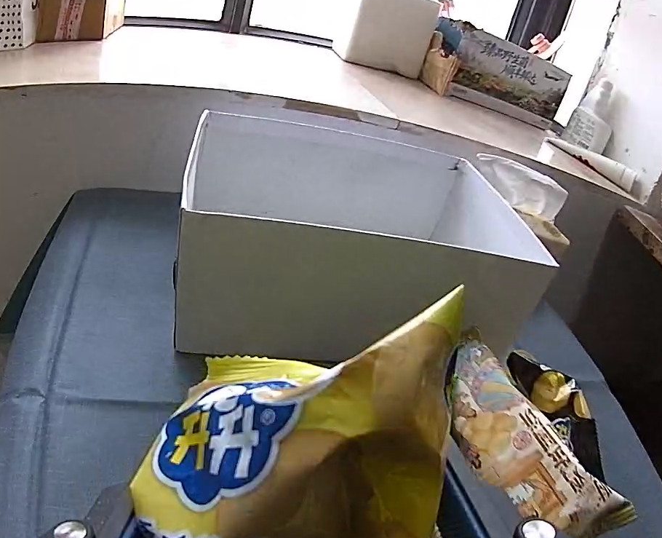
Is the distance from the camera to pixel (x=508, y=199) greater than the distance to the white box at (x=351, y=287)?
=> Yes
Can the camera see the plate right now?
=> No
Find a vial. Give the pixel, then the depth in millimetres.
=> I can't tell, because I don't see any vial.
